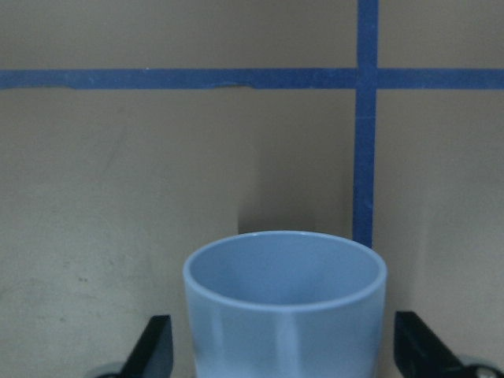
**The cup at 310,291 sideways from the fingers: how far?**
Right 1.6 cm.

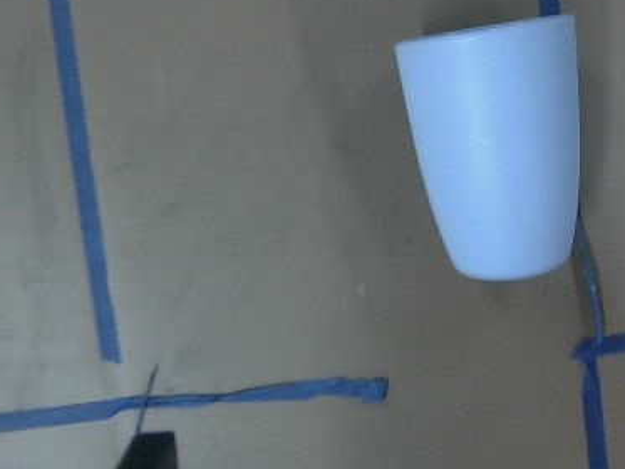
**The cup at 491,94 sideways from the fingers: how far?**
Right 4.3 cm.

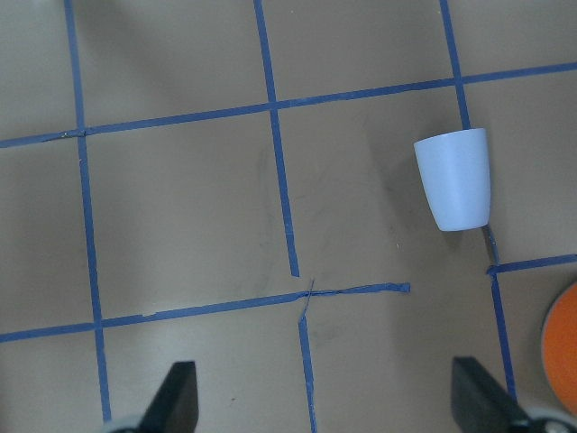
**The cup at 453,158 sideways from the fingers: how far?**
Right 16.1 cm.

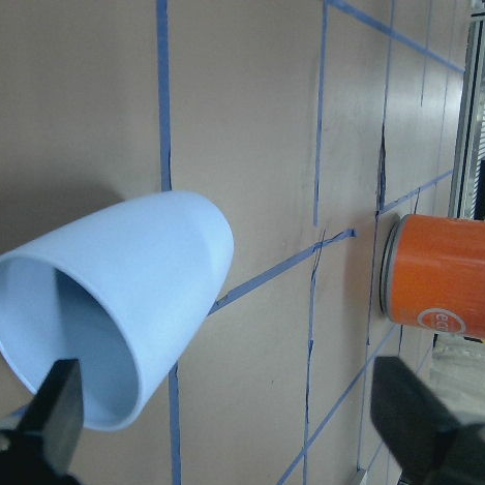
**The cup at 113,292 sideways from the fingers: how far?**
Left 3.8 cm.

